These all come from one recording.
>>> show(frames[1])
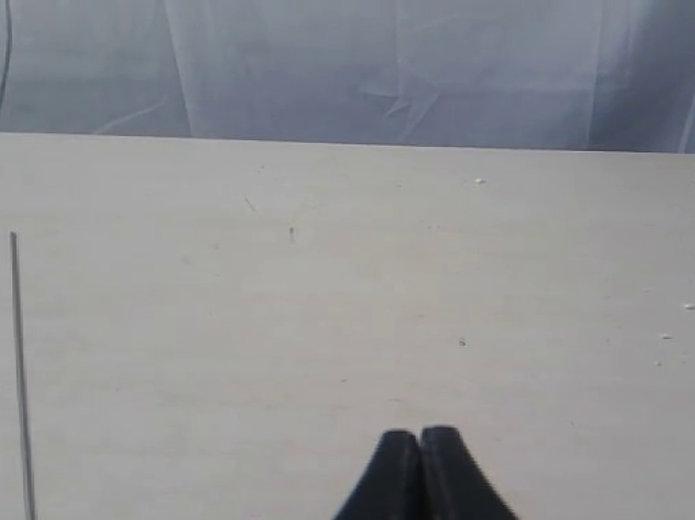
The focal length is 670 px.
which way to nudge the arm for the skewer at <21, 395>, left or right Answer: left
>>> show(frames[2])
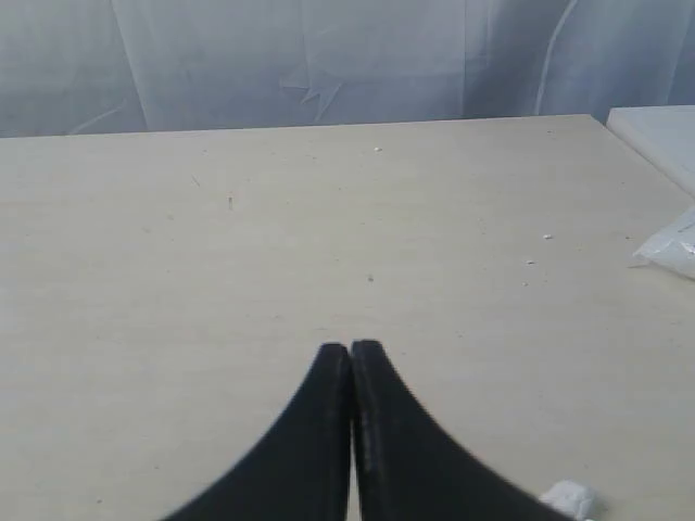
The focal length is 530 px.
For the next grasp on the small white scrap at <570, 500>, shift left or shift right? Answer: right
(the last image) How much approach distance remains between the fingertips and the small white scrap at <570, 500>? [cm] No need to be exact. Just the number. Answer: 10
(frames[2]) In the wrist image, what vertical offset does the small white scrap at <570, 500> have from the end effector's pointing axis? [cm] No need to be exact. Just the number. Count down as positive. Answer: 14
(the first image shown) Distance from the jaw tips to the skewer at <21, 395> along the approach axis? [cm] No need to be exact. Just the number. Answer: 22
